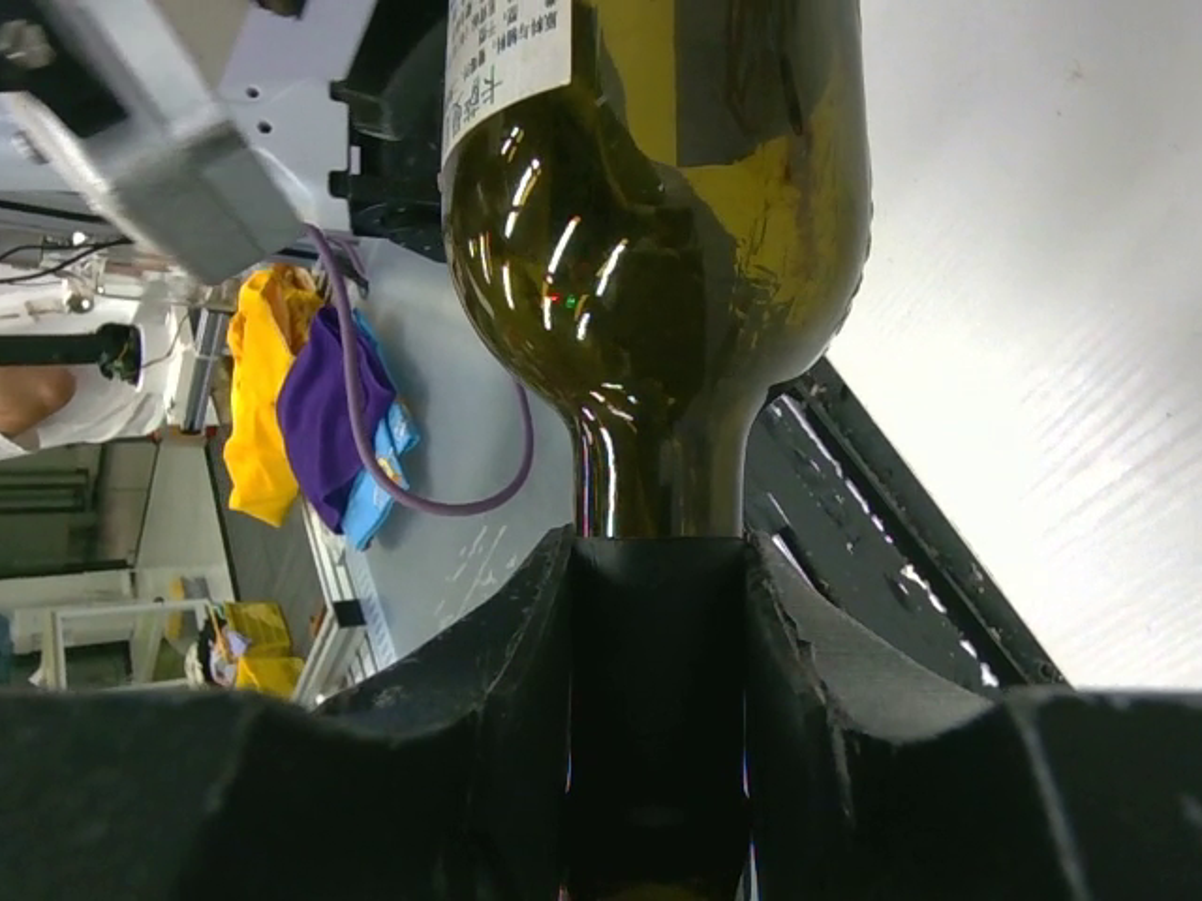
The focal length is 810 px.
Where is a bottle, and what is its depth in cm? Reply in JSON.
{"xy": [658, 167], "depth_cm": 11.1}
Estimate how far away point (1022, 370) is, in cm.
29.8
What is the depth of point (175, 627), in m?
4.415
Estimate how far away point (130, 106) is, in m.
0.117
